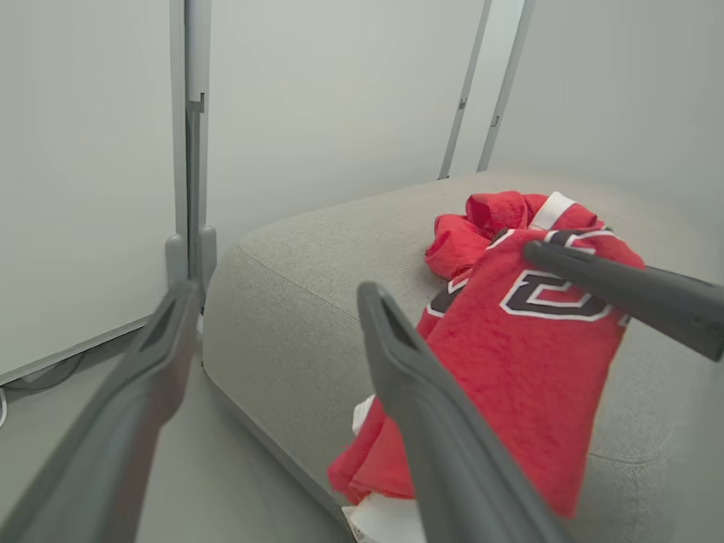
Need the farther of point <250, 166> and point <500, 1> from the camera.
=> point <500, 1>
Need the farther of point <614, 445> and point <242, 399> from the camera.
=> point <242, 399>
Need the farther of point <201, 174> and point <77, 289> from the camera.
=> point <201, 174>
